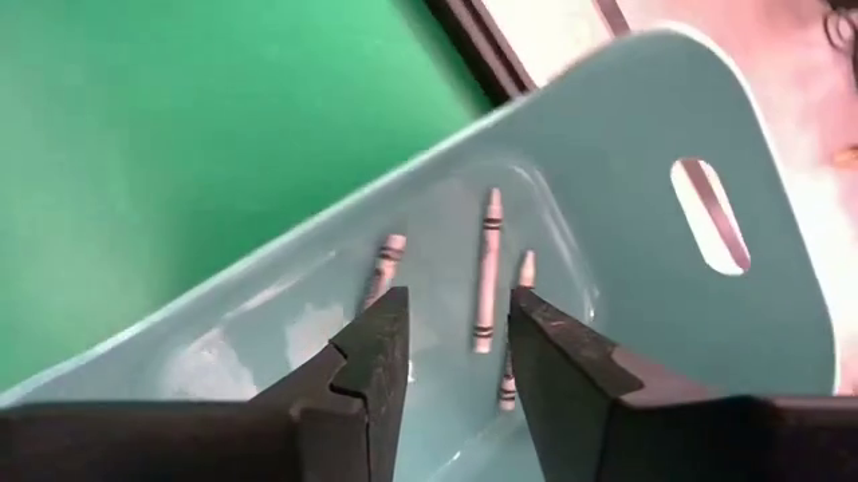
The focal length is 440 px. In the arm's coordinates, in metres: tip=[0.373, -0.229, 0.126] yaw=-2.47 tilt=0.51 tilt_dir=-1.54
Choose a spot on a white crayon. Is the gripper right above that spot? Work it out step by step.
White crayon: at (484, 330)
Where the gripper would land: (368, 284)
Offset right in the picture ≈ 0.067 m
Offset up in the picture ≈ -0.026 m
Picture right, in the arm's axes = (cos(yaw), sin(yaw)) = (cos(-2.47), sin(-2.47)) = (-0.783, -0.622)
Picture up, in the arm's axes = (-sin(yaw), cos(yaw)) = (0.622, -0.783)
Move = offset right × picture right + offset up × picture up = 0.067 × (-0.783, -0.622) + (-0.026) × (0.622, -0.783) = (-0.069, -0.021) m
New position = tip + move = (0.373, -0.229) + (-0.069, -0.021) = (0.304, -0.250) m
Distance to move = √((-0.069)² + (-0.021)²) = 0.072 m
Lined up (within 0.02 m)? 0.072 ≥ 0.02, so no
